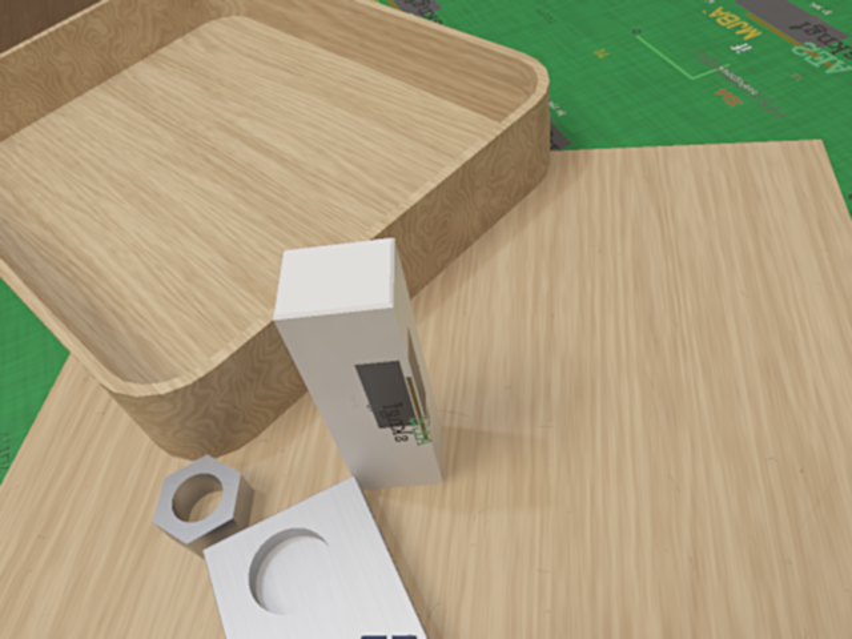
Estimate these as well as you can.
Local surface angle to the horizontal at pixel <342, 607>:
0 degrees
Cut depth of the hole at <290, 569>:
0.7 centimeters
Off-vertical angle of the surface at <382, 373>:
0 degrees
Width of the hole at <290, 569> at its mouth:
2.5 centimeters
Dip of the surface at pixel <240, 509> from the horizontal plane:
88 degrees
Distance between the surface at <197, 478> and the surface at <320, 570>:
5.2 centimeters
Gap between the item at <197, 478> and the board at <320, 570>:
0.4 centimeters
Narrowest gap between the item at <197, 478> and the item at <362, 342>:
3.5 centimeters
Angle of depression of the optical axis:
50 degrees
